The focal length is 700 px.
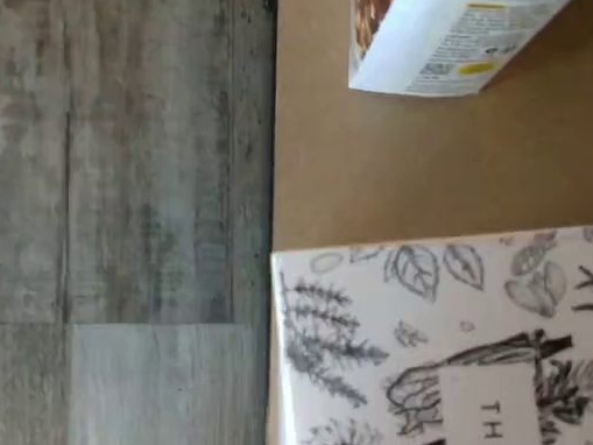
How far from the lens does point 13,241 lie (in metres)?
0.363

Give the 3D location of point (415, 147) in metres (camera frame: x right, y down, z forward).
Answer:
(0.052, -0.033, 0.310)

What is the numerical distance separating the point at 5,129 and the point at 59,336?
11.3 cm

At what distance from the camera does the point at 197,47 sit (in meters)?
0.389

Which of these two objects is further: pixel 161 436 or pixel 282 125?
pixel 161 436

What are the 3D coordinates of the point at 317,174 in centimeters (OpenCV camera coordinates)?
(0.9, -2.1, 30.6)

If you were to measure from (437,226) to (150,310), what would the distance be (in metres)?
0.155

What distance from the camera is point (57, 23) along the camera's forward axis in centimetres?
38.4

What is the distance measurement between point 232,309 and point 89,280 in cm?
7.6

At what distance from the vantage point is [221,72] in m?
0.388

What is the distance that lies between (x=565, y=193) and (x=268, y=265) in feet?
0.493

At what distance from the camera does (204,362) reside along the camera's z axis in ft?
1.187

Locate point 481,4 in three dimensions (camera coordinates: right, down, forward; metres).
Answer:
(0.058, -0.068, 0.225)

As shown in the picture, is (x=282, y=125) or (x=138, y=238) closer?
(x=282, y=125)

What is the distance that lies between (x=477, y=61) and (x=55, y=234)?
226mm

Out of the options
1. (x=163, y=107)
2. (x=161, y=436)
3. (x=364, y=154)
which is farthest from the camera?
(x=163, y=107)

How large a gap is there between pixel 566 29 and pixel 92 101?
238mm

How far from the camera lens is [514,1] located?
224 mm

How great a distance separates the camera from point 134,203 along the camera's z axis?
1.221ft

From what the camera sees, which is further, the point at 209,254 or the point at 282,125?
the point at 209,254

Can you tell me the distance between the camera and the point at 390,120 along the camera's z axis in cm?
31.2

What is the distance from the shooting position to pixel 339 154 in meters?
0.308

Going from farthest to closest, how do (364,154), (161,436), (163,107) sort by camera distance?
(163,107) → (161,436) → (364,154)
